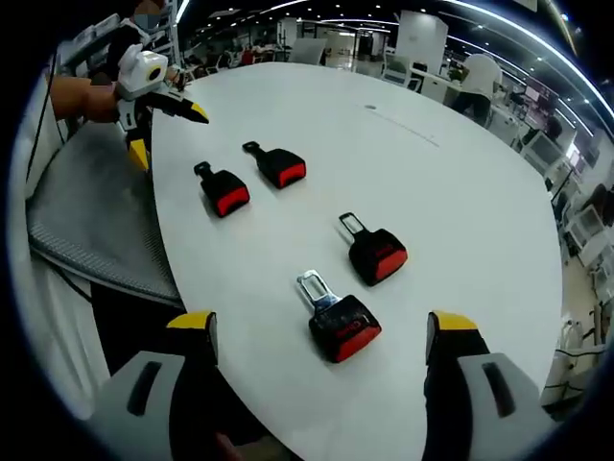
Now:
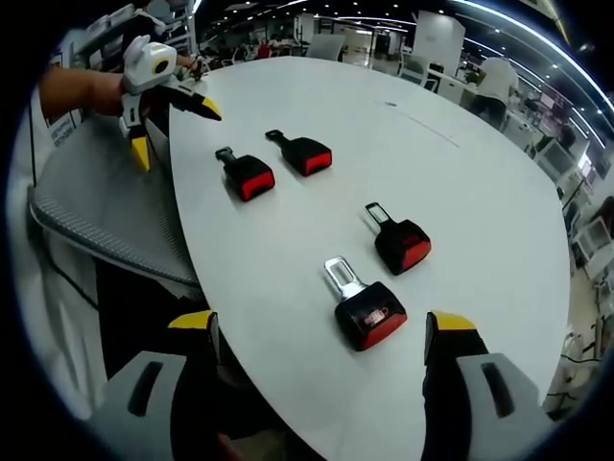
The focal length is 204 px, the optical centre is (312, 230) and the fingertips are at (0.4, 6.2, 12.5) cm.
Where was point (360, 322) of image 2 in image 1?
[334, 335]
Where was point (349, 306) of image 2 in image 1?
[322, 320]
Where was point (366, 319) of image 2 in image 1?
[340, 332]
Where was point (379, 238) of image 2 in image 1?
[353, 249]
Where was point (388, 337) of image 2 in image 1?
[362, 349]
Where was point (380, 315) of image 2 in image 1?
[352, 328]
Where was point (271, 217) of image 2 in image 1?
[247, 232]
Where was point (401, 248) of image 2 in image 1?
[374, 260]
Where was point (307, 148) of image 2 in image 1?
[281, 160]
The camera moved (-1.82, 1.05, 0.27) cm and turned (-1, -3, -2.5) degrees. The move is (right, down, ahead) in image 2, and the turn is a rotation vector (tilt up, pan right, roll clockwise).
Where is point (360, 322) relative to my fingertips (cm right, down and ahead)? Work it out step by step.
Match in image 1: (334, 335)
Lens distortion: too large to triangulate
Estimated depth ≈ 15.0 cm
Right of the camera ≈ 3.9 cm
Down from the camera ≈ 7.5 cm
From the fingertips = (right, down, depth) − fingertips = (3.9, 7.5, 15.0) − (0.4, 6.2, 12.5) = (3.5, 1.3, 2.5) cm
Between the fingers? no
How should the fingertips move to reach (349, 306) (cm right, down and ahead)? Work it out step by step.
Match in image 1: (322, 320)
Lens distortion: too large to triangulate
Estimated depth ≈ 16.1 cm
Right of the camera ≈ 3.1 cm
Down from the camera ≈ 6.4 cm
From the fingertips = (right, down, depth) − fingertips = (3.1, 6.4, 16.1) − (0.4, 6.2, 12.5) = (2.7, 0.2, 3.6) cm
Between the fingers? no
